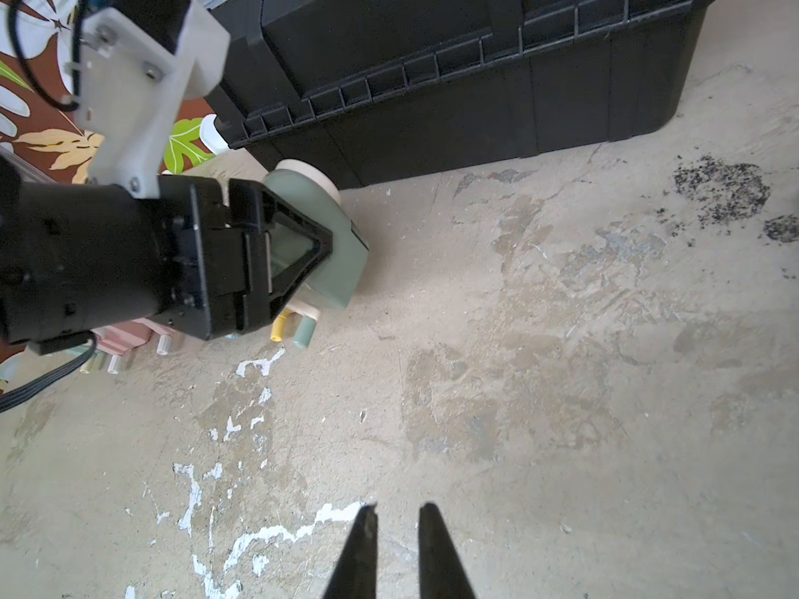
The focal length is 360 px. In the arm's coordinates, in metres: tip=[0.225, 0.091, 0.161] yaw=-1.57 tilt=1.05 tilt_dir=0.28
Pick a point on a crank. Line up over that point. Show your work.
Crank: pixel (304, 333)
Where the gripper would land: (503, 536)
Error right in the image: about -0.125 m
Error up in the image: about 0.128 m
Image right, in the arm's axes = (cos(yaw), sin(yaw)) = (cos(-1.57), sin(-1.57)) = (0.001, -1.000)
Image up, in the arm's axes = (-sin(yaw), cos(yaw)) = (1.000, 0.001)
Move = error right * image right + error up * image up = -0.125 * (0.001, -1.000) + 0.128 * (1.000, 0.001) = (0.128, 0.125) m
Target = tip + move = (0.225, 0.091) + (0.128, 0.125) = (0.353, 0.216) m
Distance to move = sqrt(0.128^2 + 0.125^2) = 0.179 m
Already lined up (within 0.02 m)? 0.179 >= 0.02, so no
